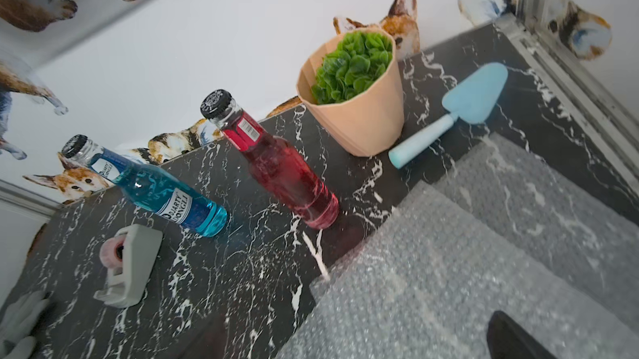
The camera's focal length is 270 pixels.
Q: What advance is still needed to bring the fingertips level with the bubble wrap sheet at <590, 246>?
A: about 141mm
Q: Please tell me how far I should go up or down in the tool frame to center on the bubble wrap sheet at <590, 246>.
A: down: 87mm
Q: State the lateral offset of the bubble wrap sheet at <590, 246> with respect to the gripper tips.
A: right: 221mm
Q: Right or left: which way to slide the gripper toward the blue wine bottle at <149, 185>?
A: left
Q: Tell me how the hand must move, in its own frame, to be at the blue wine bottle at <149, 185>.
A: left: 274mm, down: 85mm, forward: 243mm
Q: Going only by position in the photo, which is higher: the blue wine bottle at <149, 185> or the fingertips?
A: the blue wine bottle at <149, 185>
